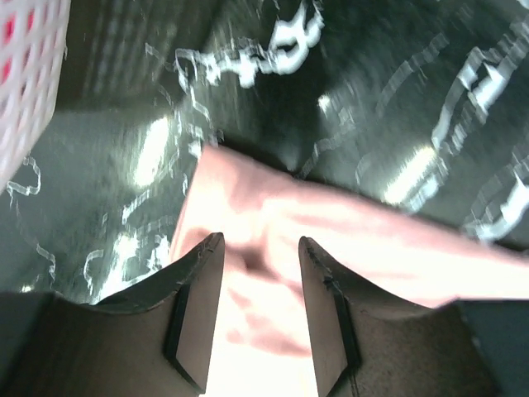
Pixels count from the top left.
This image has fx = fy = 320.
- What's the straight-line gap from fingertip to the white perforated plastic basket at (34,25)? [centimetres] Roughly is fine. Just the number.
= 11
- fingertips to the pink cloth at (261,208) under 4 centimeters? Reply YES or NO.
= YES.
